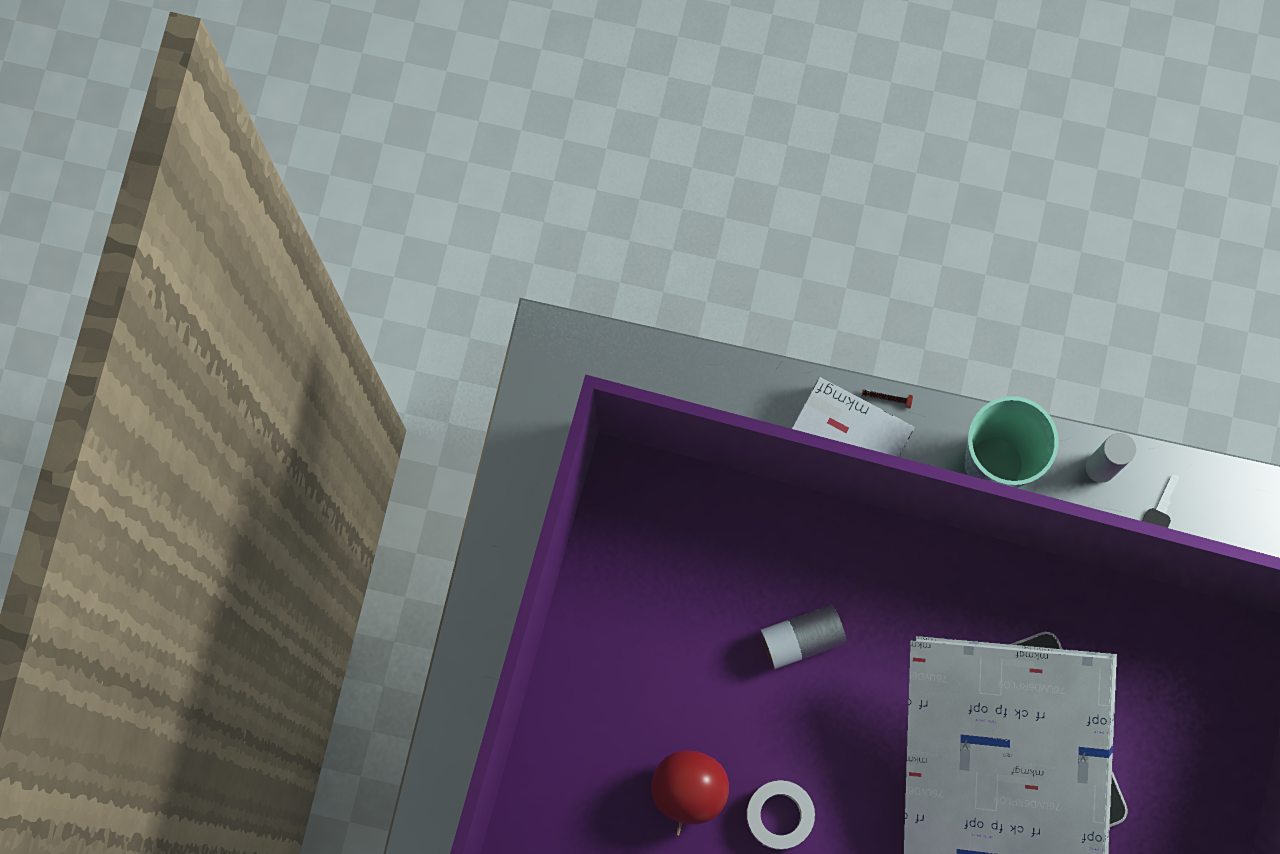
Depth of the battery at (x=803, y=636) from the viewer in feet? 6 ft.
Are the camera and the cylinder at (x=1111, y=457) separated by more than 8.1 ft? No.
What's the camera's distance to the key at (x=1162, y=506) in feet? 6 ft.
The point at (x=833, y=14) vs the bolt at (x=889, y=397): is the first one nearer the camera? No.
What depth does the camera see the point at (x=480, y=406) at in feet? 9 ft.
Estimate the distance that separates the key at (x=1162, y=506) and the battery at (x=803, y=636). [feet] 1 ft.
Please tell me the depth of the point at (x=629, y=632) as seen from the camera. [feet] 6 ft.
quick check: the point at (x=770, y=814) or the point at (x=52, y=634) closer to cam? The point at (x=52, y=634).
